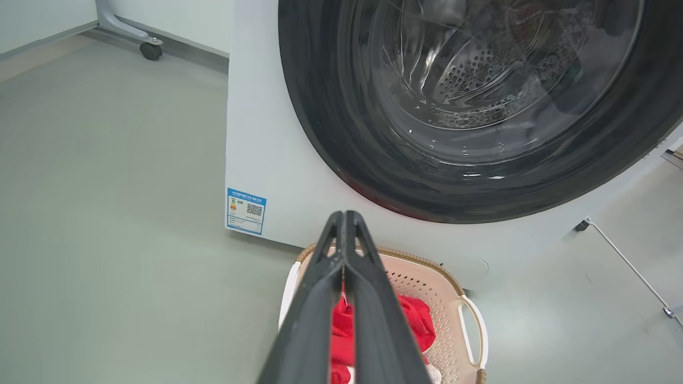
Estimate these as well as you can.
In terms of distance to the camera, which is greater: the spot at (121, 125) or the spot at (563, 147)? Of the pair the spot at (121, 125) and the spot at (563, 147), the one farther out is the spot at (121, 125).
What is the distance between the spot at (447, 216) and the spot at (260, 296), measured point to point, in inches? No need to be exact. The vector from the spot at (447, 216) to the spot at (260, 296) has a length of 14 inches.
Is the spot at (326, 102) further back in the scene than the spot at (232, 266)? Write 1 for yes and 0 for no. 0
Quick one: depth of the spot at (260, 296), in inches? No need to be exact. The z-distance from the camera to the spot at (260, 296) is 21 inches.
